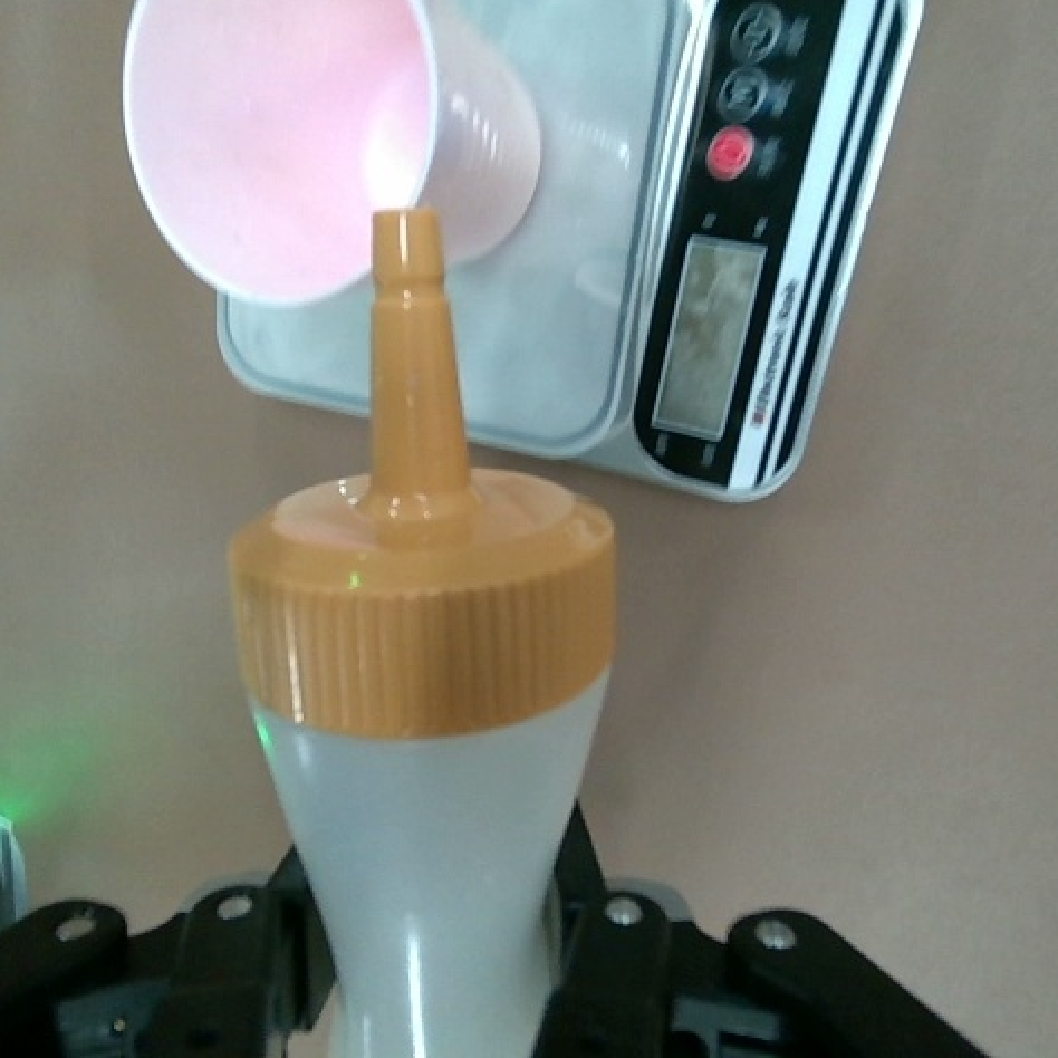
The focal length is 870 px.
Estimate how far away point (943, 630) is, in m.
0.27
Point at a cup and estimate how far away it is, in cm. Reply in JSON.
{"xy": [318, 135], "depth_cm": 22.9}
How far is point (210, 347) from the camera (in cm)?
34.9
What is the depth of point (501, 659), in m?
0.10
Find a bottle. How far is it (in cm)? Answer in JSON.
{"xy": [431, 724], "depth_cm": 9.7}
